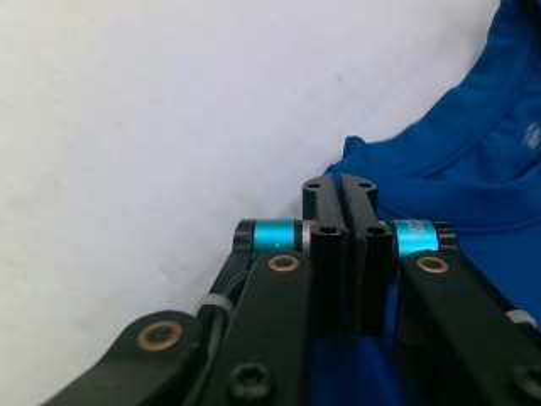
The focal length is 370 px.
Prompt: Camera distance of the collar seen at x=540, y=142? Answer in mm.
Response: 136 millimetres

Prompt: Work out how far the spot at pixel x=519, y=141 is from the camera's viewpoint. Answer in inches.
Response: 5.4 inches

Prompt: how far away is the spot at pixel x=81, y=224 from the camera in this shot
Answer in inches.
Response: 5.2 inches

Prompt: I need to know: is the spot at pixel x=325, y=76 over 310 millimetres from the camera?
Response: no

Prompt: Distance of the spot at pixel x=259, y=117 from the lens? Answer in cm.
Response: 15.5 centimetres

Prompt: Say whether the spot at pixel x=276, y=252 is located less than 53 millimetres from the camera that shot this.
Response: no

